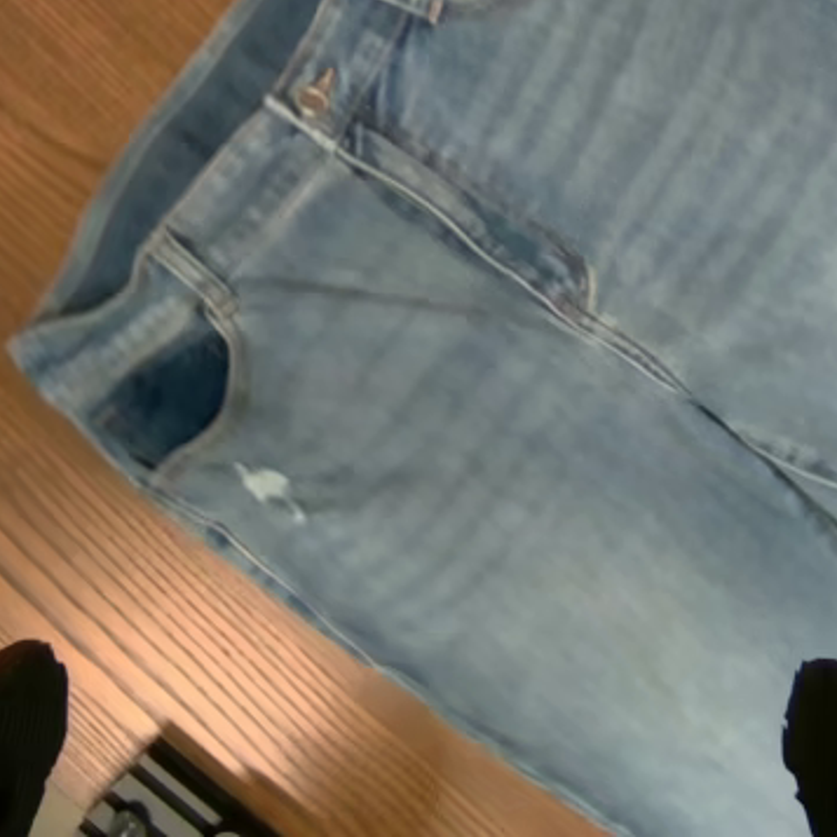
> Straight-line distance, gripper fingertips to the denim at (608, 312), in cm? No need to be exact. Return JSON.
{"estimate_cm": 31}
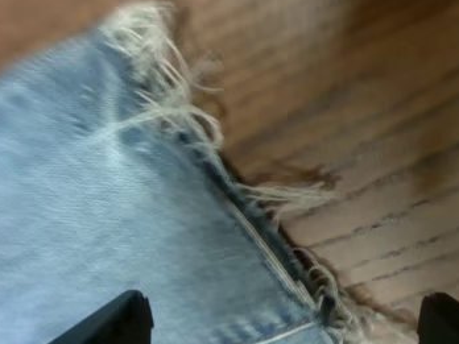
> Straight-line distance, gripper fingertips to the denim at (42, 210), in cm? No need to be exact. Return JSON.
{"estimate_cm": 9}
